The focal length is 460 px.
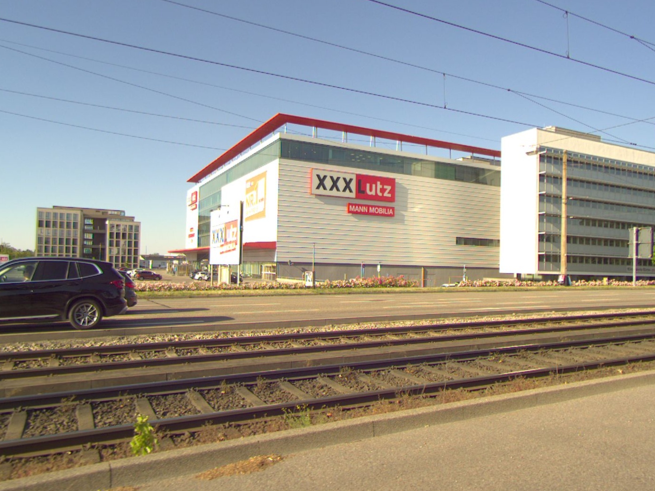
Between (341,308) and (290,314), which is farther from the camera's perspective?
(341,308)

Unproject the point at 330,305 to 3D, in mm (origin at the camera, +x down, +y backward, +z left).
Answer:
(2027, -16362, -77)

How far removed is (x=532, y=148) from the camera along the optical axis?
24.9 meters

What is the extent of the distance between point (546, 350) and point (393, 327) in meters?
3.46

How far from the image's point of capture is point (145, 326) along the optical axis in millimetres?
9965

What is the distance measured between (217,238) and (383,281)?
44.7ft

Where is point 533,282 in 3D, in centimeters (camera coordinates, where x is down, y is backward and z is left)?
(295, -3990, -1694)

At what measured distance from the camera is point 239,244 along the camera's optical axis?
31.9 m

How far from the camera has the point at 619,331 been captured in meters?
11.1

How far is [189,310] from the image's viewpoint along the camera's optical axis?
1376 centimetres

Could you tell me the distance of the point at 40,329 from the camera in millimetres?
8953

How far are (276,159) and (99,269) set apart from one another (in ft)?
231

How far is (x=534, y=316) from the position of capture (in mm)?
14491

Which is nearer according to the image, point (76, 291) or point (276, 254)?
point (76, 291)

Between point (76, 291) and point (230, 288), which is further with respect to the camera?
point (230, 288)

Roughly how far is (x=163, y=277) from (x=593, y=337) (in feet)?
83.1

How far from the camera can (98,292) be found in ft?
35.4

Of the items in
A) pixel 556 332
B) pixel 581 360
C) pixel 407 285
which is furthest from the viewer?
pixel 407 285

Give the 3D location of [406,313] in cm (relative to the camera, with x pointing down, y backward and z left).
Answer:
(191, -1371, -226)

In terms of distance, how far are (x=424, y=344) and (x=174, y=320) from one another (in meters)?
6.20

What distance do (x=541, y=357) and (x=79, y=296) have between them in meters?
9.79

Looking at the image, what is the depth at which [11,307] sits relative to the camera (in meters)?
9.69

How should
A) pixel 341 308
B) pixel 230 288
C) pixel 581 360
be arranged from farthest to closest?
pixel 230 288 → pixel 341 308 → pixel 581 360
